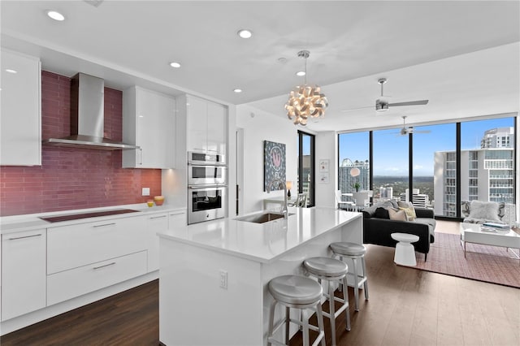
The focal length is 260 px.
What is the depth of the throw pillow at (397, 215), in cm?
439.8
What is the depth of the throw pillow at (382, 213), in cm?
452.7
